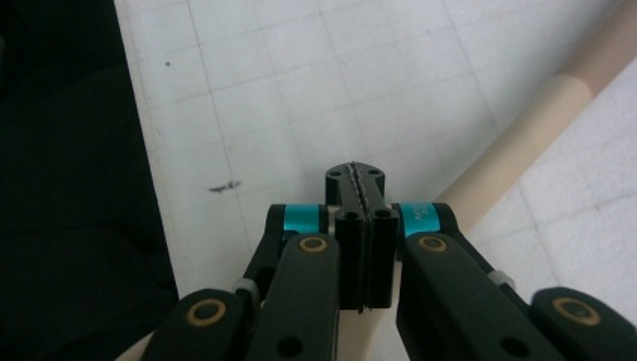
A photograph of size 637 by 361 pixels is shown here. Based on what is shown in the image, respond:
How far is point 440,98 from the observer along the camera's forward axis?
0.12m

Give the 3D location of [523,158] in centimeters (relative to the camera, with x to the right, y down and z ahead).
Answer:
(6.0, -0.6, 9.4)

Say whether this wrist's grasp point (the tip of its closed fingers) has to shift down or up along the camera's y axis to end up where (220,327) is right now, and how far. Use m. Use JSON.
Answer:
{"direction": "down", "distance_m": 0.017}

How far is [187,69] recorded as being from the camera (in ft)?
0.39

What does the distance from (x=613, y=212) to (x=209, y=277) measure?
0.14 meters

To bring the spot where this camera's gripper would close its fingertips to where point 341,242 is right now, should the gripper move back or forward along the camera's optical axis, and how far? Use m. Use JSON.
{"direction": "back", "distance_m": 0.040}

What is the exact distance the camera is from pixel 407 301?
0.221ft

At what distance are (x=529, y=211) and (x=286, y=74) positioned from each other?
0.323ft

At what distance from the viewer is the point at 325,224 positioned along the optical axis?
0.254ft

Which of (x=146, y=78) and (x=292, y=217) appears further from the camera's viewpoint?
(x=146, y=78)

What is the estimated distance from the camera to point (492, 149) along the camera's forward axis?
9.7 centimetres

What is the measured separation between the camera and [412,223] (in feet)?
0.24

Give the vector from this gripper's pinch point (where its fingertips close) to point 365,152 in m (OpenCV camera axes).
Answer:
(0.008, -0.016, 0.002)

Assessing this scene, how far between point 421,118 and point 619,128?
0.07 m

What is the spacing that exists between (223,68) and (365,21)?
2.23 inches

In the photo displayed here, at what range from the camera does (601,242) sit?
110 millimetres

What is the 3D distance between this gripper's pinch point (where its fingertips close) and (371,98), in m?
0.04

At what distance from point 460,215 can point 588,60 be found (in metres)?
0.07

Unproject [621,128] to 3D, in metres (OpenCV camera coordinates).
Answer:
(0.110, -0.019, 0.118)

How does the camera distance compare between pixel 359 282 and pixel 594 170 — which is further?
pixel 594 170

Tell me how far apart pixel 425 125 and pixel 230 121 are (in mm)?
70

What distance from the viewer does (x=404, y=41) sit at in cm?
12.3

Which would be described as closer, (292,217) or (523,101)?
(292,217)

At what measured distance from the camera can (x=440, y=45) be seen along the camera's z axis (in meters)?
0.12

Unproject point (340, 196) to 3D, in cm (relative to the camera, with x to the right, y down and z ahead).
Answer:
(0.6, 0.4, 8.2)
